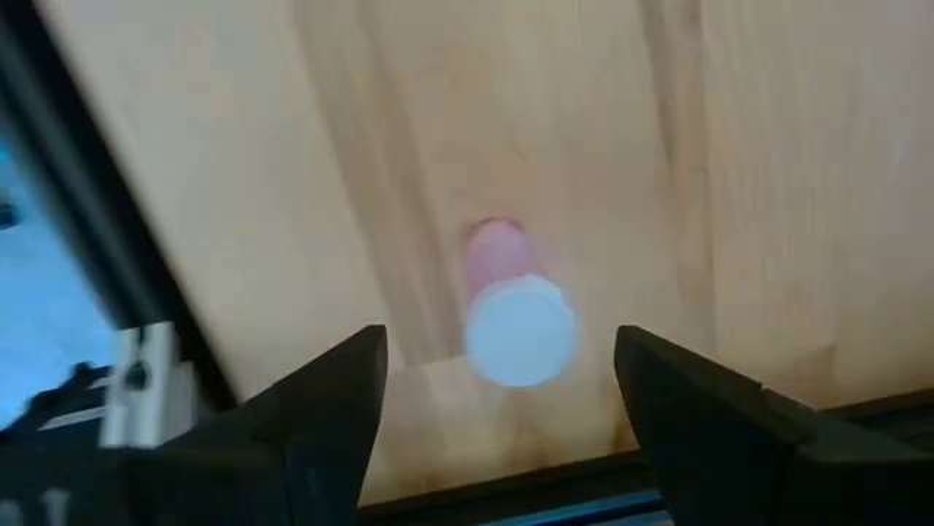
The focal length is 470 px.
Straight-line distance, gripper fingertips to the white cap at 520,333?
Close to 0.2 centimetres.

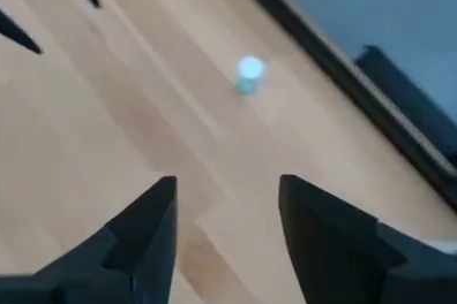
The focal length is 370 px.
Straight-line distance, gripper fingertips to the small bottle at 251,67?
Close to 31.7 centimetres.

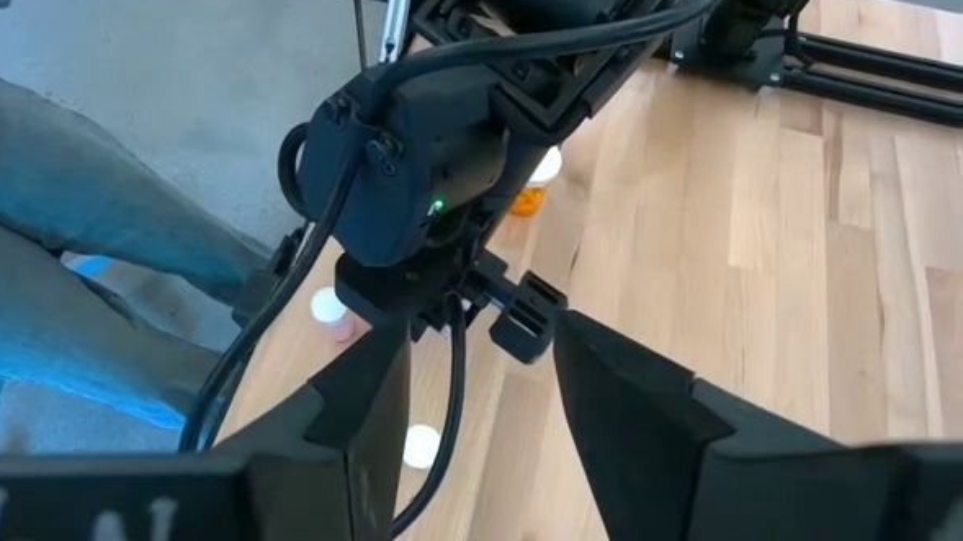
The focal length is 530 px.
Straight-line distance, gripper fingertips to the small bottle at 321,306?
Close to 28.4 centimetres.

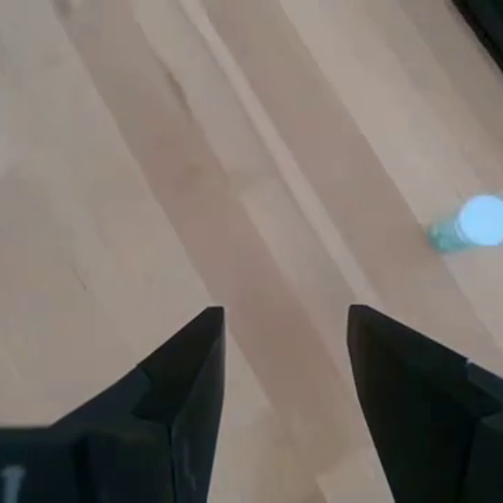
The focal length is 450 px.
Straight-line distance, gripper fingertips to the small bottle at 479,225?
Close to 16.2 centimetres.

